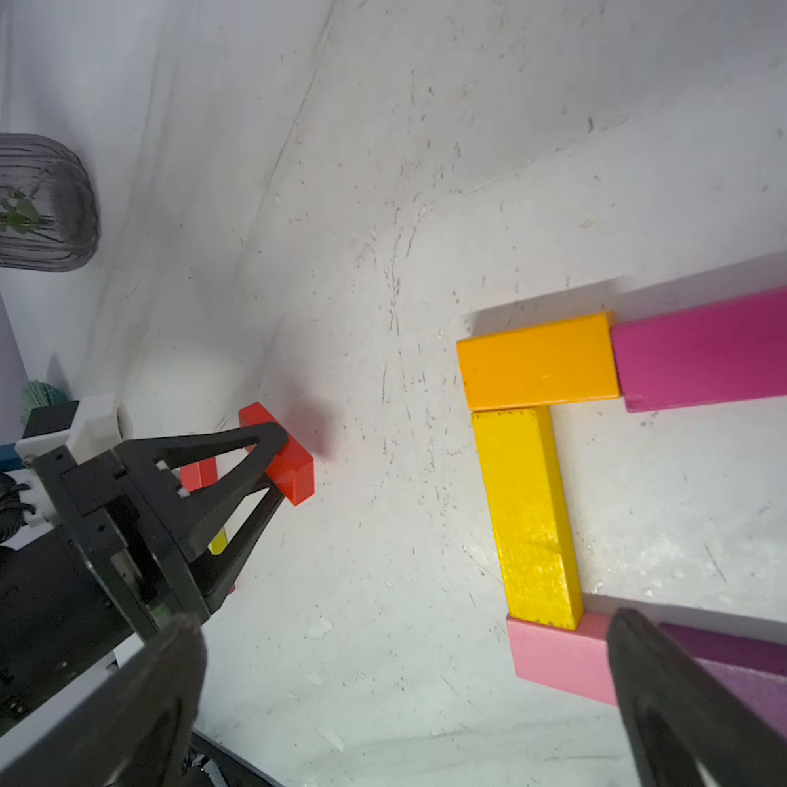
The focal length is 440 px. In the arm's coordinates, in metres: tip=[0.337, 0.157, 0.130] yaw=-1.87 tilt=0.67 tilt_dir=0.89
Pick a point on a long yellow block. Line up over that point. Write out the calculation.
Long yellow block: at (511, 433)
Where the gripper would land: (561, 467)
Gap right in the image: about -0.019 m
Gap up in the image: about 0.012 m
Image right, in the arm's axes = (cos(yaw), sin(yaw)) = (cos(-1.87), sin(-1.87)) = (-0.295, -0.956)
Image up, in the arm's axes = (-sin(yaw), cos(yaw)) = (0.956, -0.295)
Move = gap right * image right + gap up * image up = -0.019 * (-0.295, -0.956) + 0.012 * (0.956, -0.295) = (0.017, 0.015) m
Goal = tip + move = (0.337, 0.157) + (0.017, 0.015) = (0.354, 0.172) m
Length of the move = sqrt(0.017^2 + 0.015^2) = 0.023 m
Lined up to begin with (within 0.02 m)? 0.023 >= 0.02, so no
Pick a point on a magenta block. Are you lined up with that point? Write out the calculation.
Magenta block: at (774, 342)
Where the gripper would land: (561, 467)
Gap right in the image: about 0.059 m
Gap up in the image: about 0.054 m
Image right, in the arm's axes = (cos(yaw), sin(yaw)) = (cos(-1.87), sin(-1.87)) = (-0.295, -0.956)
Image up, in the arm's axes = (-sin(yaw), cos(yaw)) = (0.956, -0.295)
Move = gap right * image right + gap up * image up = 0.059 * (-0.295, -0.956) + 0.054 * (0.956, -0.295) = (0.034, -0.072) m
Goal = tip + move = (0.337, 0.157) + (0.034, -0.072) = (0.371, 0.085) m
Length of the move = sqrt(0.034^2 + (-0.072)^2) = 0.080 m
Lined up (within 0.02 m)? 0.080 >= 0.02, so no
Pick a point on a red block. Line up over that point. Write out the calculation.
Red block: at (293, 463)
Where the gripper would land: (561, 467)
Gap right in the image: about -0.143 m
Gap up in the image: about -0.026 m
Image right, in the arm's axes = (cos(yaw), sin(yaw)) = (cos(-1.87), sin(-1.87)) = (-0.295, -0.956)
Image up, in the arm's axes = (-sin(yaw), cos(yaw)) = (0.956, -0.295)
Move = gap right * image right + gap up * image up = -0.143 * (-0.295, -0.956) + (-0.026) * (0.956, -0.295) = (0.017, 0.144) m
Goal = tip + move = (0.337, 0.157) + (0.017, 0.144) = (0.354, 0.301) m
Length of the move = sqrt(0.017^2 + 0.144^2) = 0.145 m
Lined up to begin with (within 0.02 m)? 0.145 >= 0.02, so no
